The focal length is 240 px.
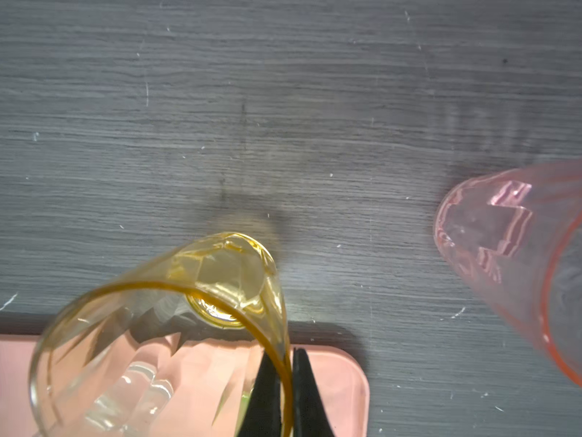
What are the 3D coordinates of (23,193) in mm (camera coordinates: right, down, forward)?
(-187, -16, 176)

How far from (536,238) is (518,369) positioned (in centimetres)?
16.8

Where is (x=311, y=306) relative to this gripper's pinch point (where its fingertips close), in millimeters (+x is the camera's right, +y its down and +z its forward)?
(14, 11, 87)

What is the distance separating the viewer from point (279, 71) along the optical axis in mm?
153

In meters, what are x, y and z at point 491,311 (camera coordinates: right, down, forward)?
(0.149, 0.065, 0.176)

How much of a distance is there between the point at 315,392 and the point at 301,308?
0.113 m

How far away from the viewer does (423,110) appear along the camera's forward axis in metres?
0.154

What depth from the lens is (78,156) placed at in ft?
0.555

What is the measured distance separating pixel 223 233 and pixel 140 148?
0.248 feet

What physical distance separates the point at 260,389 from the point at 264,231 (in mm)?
111

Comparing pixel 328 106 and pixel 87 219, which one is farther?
pixel 87 219

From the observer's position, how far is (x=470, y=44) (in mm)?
146

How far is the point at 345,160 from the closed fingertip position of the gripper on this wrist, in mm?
115

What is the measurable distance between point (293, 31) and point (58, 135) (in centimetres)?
16.7

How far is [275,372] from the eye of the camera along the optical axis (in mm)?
75

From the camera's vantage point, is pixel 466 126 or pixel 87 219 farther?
pixel 87 219

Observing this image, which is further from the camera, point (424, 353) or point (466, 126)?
point (424, 353)

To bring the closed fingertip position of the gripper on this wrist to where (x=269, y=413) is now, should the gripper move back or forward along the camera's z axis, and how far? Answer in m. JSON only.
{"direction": "back", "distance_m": 0.033}

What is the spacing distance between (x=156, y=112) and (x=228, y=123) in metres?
0.047

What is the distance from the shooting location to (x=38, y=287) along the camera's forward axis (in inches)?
7.42

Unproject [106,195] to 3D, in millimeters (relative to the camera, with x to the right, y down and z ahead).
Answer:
(-128, -15, 173)

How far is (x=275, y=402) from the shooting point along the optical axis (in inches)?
2.54

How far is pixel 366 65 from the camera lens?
5.92 inches

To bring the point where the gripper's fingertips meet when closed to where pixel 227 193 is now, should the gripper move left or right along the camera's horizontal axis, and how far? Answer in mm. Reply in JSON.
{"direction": "left", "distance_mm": 45}

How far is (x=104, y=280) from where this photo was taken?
18.5 cm
